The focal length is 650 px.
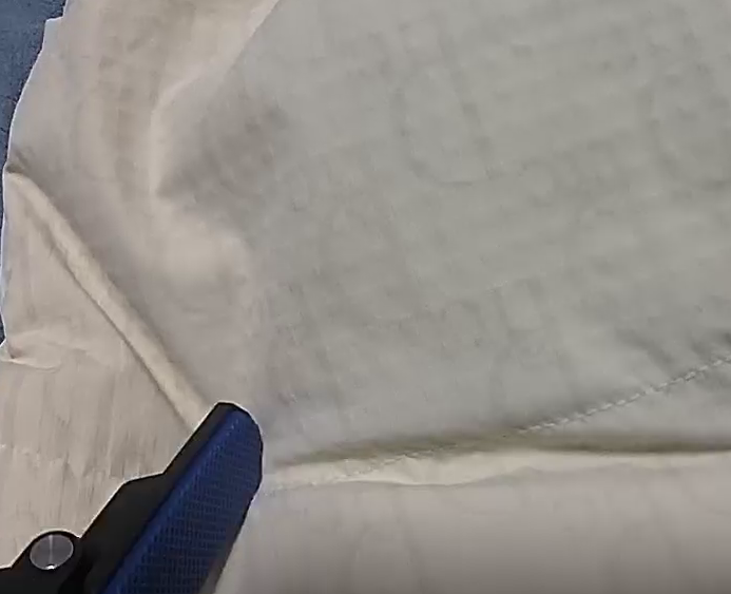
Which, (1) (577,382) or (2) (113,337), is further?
(2) (113,337)

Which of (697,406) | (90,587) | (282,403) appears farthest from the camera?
(282,403)

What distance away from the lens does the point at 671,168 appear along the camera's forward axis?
0.321ft

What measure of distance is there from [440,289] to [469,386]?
0.67 inches

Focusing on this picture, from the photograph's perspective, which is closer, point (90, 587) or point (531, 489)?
point (90, 587)

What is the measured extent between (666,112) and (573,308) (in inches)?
1.46

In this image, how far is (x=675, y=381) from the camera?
99 mm

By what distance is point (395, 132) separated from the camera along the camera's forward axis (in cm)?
11.4

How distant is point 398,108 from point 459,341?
4.3cm

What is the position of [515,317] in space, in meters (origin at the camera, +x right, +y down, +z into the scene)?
(0.025, 0.003, 0.105)

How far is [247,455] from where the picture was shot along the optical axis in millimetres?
113

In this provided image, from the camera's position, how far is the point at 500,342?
106 millimetres

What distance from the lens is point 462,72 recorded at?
0.361ft

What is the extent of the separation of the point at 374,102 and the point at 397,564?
0.267ft

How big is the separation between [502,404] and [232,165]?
0.07m

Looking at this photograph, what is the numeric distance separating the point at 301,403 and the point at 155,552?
0.144 ft

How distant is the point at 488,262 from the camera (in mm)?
107

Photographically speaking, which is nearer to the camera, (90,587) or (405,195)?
(90,587)

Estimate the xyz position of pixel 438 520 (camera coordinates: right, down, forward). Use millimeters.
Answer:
(11, 38, 107)

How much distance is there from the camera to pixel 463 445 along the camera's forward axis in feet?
0.36

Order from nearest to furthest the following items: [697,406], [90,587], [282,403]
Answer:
[90,587] < [697,406] < [282,403]

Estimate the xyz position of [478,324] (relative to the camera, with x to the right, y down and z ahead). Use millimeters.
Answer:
(19, 5, 107)

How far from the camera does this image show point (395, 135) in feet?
0.37
